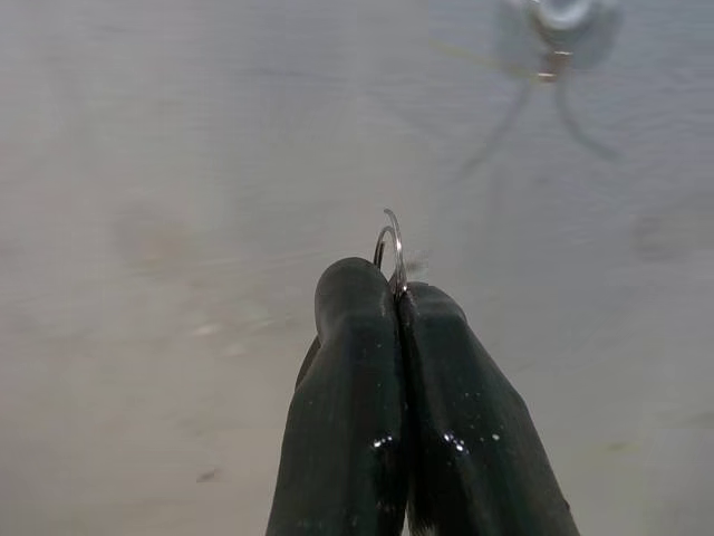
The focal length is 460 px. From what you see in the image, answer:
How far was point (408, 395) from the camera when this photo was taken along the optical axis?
0.218ft

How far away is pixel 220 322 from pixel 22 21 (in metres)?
0.197

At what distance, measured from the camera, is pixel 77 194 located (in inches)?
10.99

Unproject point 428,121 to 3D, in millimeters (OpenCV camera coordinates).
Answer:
(39, -79, 256)

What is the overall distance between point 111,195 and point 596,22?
0.942 ft

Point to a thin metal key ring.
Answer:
(391, 240)

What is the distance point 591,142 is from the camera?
0.260 metres

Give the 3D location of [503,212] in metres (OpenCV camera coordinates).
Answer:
(0.088, -0.030, 0.278)

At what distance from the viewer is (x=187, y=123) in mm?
259

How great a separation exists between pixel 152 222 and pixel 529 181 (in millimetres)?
230

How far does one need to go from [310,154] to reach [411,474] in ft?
0.738

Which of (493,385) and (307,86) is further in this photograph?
(307,86)

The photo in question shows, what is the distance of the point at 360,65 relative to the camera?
0.245m

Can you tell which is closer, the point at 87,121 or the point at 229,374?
the point at 87,121

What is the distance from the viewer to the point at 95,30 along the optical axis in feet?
0.786

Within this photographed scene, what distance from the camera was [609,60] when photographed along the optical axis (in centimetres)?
24.2

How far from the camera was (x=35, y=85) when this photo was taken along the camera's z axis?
0.827 feet

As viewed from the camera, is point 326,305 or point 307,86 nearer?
point 326,305
